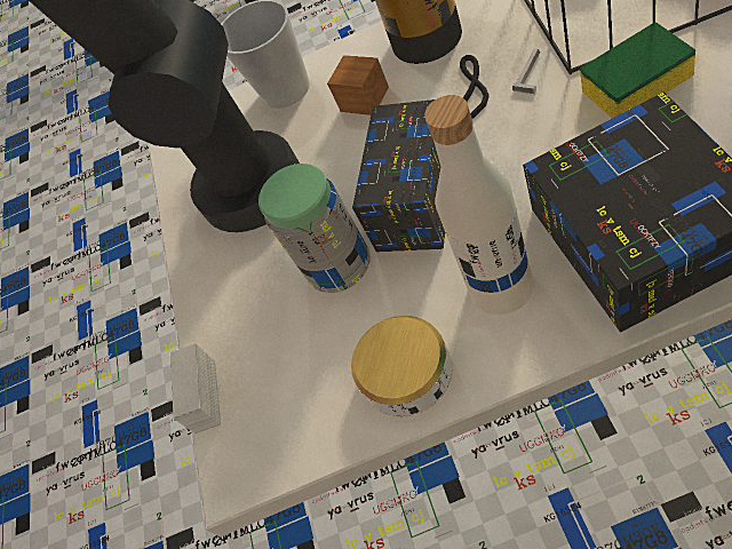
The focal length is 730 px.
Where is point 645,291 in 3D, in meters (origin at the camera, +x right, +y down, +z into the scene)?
(0.223, 0.013, 0.573)

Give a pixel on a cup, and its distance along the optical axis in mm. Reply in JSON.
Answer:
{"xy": [270, 60], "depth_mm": 834}

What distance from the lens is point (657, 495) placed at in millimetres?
1270

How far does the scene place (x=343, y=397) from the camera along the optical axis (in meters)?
0.664

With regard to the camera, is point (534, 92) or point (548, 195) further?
point (534, 92)

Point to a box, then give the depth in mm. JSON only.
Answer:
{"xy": [650, 209], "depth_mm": 586}

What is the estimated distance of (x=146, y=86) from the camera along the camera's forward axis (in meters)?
0.648

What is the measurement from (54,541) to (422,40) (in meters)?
1.360

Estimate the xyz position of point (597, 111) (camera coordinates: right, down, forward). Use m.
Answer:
(0.240, -0.169, 0.748)

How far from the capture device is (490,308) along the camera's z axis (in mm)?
652

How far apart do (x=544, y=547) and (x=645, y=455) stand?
248 mm

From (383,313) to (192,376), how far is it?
0.186 meters

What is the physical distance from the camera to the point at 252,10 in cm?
87.2

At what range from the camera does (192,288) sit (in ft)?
2.597

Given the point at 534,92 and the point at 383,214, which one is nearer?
the point at 383,214

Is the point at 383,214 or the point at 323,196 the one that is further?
the point at 383,214

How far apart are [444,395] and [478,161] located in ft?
0.718

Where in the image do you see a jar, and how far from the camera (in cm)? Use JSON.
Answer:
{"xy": [315, 228], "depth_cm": 64.1}

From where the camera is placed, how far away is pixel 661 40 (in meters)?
0.726

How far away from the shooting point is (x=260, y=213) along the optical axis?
0.788m
